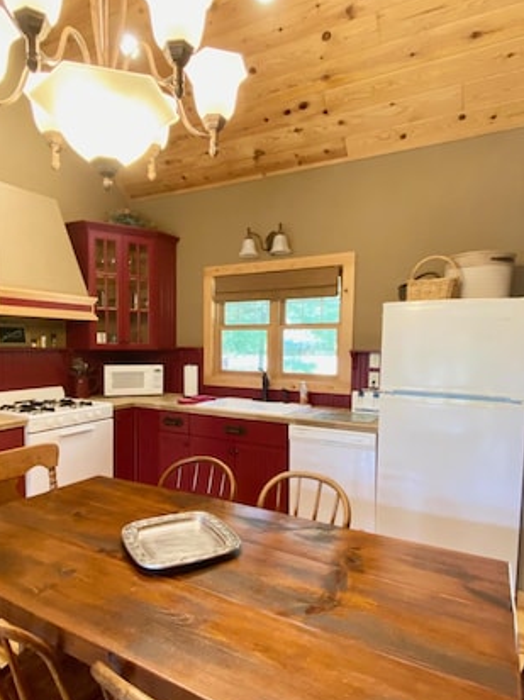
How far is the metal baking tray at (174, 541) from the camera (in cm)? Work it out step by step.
Opposite edges: (124, 550), (232, 530)
Actual size ~ 34.7 cm
Size in the image = sqrt((232 - 124)**2 + (550 - 530)**2) = 110 px
Focal length ~ 470 px
Distance from the camera = focal length * actual size / size in the image = 470 * 34.7 / 110 = 148.3 cm
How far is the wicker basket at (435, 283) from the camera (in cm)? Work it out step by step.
Opposite edges: (406, 280), (460, 280)
Actual size ~ 30.3 cm
Size in the image = 460 - 406 = 54 px
Distance from the camera = focal length * actual size / size in the image = 470 * 30.3 / 54 = 263.7 cm
